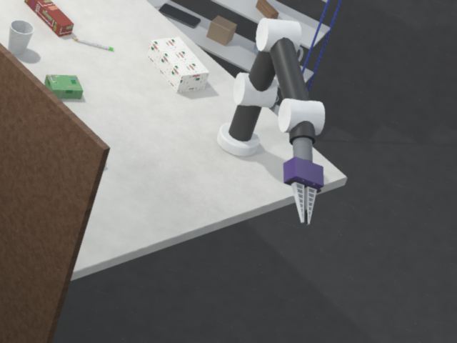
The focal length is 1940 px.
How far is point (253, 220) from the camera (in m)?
6.18
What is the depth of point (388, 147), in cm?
672.8
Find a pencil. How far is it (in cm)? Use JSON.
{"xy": [93, 44], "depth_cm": 545.5}
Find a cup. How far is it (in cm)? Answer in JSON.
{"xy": [19, 36], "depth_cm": 527.7}
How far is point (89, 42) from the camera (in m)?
5.45
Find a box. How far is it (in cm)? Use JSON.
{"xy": [64, 86], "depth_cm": 521.4}
